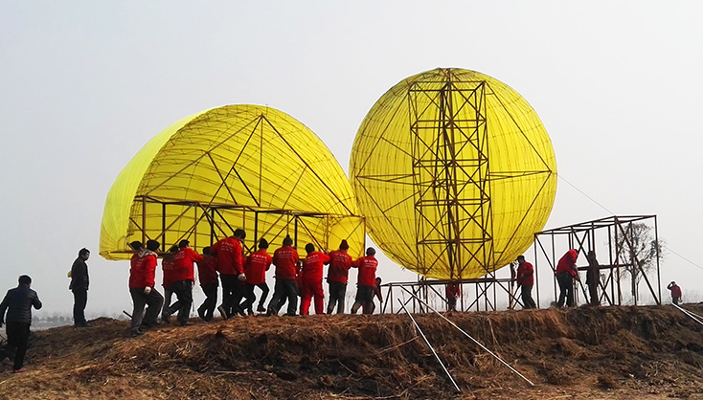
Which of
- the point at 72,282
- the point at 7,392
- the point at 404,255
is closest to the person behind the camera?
the point at 7,392

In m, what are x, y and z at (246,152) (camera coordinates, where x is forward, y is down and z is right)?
(23.50, -1.44, -3.18)

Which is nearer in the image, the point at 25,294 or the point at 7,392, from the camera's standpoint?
the point at 7,392

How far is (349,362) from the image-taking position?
11749mm

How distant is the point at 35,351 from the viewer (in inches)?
553

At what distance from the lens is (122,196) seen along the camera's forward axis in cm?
2191

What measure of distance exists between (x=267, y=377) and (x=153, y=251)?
13.0ft

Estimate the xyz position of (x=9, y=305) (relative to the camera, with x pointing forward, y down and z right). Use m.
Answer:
(12.72, 1.74, -5.63)

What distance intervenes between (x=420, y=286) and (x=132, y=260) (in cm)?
842

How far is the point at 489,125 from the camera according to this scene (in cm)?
1954

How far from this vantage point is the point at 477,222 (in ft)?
61.8

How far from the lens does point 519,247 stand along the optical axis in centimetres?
1984

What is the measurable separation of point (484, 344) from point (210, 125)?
1247 centimetres

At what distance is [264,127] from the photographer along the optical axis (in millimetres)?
23196

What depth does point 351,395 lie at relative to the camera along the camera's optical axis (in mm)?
10951

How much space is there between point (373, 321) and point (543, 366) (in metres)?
2.80

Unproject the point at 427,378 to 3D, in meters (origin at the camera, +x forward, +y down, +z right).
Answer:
(11.50, 2.64, 1.13)

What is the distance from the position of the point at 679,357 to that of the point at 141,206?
1454 cm

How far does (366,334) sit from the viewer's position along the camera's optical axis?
12.3 metres

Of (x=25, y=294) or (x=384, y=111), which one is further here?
(x=384, y=111)

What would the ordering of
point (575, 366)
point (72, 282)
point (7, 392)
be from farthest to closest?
point (72, 282), point (575, 366), point (7, 392)

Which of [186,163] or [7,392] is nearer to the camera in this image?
[7,392]

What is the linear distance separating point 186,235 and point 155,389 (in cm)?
1279
